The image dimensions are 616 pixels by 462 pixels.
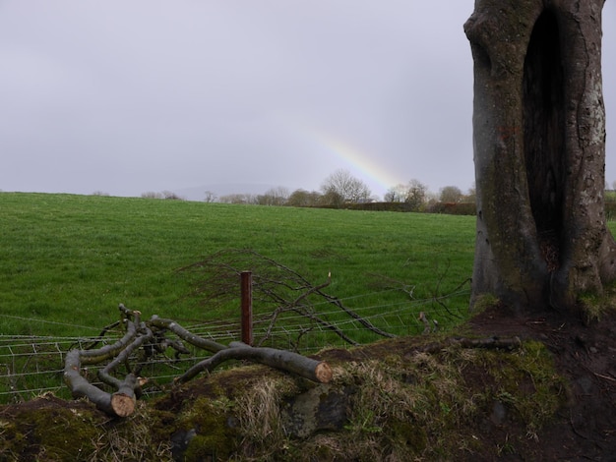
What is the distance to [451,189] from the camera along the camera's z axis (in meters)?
62.8

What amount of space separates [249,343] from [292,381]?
4.78ft

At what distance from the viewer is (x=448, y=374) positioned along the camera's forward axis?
3537 millimetres

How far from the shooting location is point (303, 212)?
3300cm

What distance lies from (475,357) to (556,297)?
1.27 metres

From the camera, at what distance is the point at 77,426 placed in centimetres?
248

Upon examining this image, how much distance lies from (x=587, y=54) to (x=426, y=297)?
5.79 meters

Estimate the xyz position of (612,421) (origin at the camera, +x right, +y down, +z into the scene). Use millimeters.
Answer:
(2274, 1422, 3721)

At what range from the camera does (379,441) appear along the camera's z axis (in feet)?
9.77

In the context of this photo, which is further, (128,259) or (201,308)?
(128,259)

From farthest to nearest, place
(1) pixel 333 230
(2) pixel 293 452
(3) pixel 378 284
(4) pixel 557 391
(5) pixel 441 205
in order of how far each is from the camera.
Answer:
(5) pixel 441 205, (1) pixel 333 230, (3) pixel 378 284, (4) pixel 557 391, (2) pixel 293 452

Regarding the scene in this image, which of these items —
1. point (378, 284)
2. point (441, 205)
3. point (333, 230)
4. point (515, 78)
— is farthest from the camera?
point (441, 205)

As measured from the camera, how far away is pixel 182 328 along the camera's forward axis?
14.5 ft

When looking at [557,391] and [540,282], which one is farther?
[540,282]

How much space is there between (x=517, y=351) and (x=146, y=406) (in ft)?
9.20

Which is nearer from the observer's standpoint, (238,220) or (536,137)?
(536,137)

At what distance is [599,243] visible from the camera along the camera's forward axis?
458cm

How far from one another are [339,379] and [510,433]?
134 centimetres

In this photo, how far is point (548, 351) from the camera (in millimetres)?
4023

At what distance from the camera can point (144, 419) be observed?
2641 millimetres

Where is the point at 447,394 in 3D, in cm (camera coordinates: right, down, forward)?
(95, 111, 339)

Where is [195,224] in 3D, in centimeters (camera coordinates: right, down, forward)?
(-475, -27, 2102)

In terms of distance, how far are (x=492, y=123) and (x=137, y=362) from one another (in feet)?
13.6
